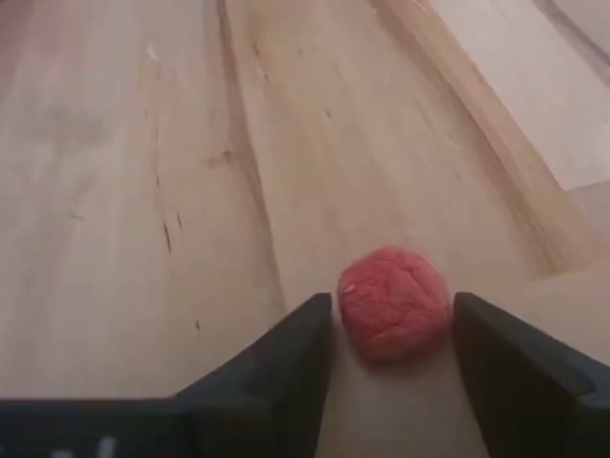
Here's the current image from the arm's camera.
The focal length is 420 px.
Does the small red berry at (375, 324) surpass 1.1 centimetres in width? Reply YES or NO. YES
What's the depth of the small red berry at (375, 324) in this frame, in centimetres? approx. 9.4 centimetres
